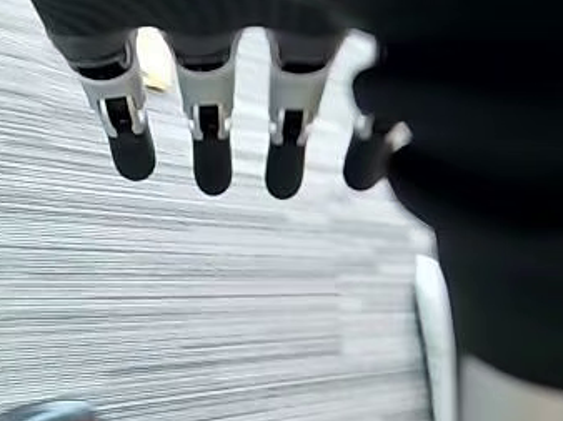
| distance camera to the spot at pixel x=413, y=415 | 85.4 cm |
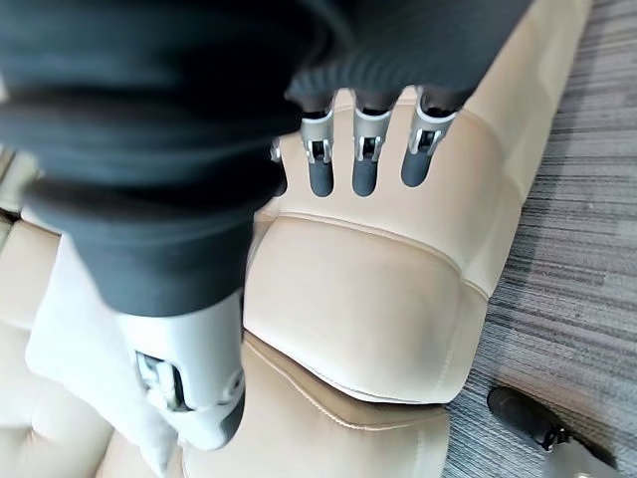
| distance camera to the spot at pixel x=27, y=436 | 72.5 cm |
